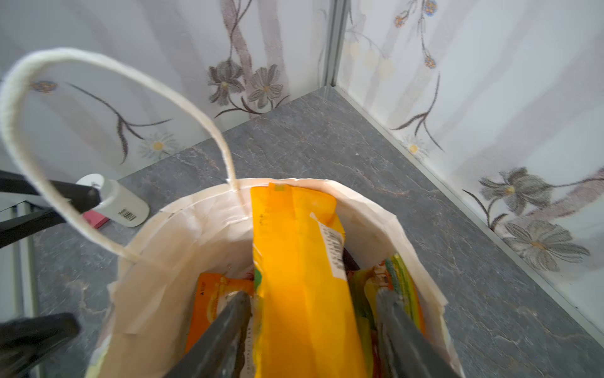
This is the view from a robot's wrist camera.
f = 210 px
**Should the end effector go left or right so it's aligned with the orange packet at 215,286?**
left

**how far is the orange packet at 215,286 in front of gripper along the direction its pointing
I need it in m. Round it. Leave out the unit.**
0.08

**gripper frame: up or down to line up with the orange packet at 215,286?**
down

